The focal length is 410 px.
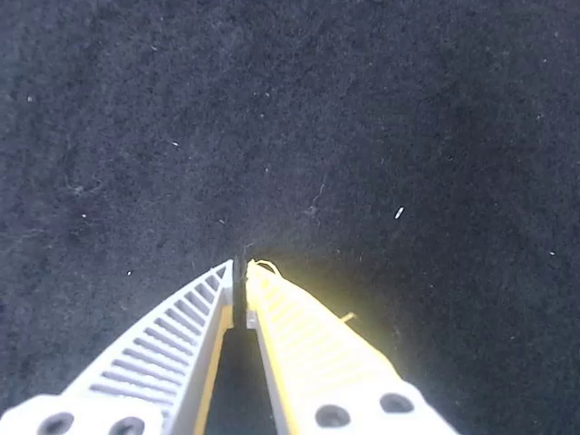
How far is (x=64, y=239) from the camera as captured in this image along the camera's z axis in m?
0.127

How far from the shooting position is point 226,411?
130 millimetres

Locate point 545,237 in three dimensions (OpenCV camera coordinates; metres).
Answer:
(0.095, 0.009, 0.148)

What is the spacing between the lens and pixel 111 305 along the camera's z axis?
12.8 cm

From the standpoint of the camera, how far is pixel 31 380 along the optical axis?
0.124 meters

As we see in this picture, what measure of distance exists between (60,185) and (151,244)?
0.109 ft

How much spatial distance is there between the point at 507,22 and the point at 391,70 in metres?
0.049

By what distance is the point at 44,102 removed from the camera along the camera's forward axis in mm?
128

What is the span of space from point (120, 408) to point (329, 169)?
3.70 inches

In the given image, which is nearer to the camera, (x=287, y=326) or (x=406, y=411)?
(x=406, y=411)

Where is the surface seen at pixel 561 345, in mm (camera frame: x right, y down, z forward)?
(100, 47, 146)

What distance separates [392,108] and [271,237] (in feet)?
0.202

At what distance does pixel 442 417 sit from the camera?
0.454ft

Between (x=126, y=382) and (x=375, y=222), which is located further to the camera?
(x=375, y=222)

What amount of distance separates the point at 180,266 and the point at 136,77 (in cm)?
6.2

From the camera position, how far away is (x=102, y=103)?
130 mm

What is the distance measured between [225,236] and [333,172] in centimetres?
4.2

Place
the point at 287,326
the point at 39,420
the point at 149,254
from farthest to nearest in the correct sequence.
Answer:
the point at 149,254 > the point at 287,326 > the point at 39,420

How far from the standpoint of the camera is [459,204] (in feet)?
0.472

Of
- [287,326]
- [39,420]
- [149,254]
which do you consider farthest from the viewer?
[149,254]

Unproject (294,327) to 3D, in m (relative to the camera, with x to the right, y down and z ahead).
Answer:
(0.003, 0.027, 0.097)

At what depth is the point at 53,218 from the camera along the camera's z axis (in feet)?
0.418

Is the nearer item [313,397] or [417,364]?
[313,397]
